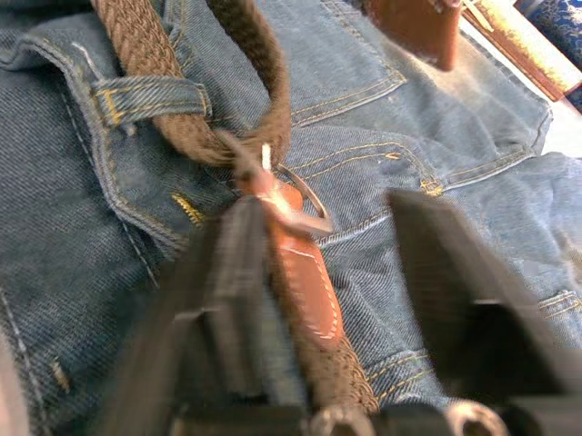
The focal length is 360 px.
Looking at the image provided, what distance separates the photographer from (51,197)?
0.10m

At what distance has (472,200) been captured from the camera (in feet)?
0.74

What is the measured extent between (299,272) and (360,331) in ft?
0.17

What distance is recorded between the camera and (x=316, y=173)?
0.17 meters

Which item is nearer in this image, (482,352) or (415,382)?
(482,352)

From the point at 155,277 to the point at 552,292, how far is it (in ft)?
0.74

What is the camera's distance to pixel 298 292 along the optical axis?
9.0 centimetres

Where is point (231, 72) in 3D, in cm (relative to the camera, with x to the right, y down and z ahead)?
(-3.0, -7.1, 17.5)

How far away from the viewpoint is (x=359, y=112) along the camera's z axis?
224mm

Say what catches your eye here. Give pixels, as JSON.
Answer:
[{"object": "silver buckle", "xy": [293, 203]}]

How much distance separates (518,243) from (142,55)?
23.4 centimetres

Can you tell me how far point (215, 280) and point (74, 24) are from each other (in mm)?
107

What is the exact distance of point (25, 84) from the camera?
0.373ft

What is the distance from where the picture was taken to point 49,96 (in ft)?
0.38

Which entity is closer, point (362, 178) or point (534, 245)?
point (362, 178)

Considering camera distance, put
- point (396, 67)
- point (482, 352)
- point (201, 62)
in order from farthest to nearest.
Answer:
point (396, 67) → point (201, 62) → point (482, 352)

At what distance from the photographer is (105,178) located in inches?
4.09

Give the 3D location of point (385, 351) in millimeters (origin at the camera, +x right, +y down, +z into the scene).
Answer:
(34, 50, 130)
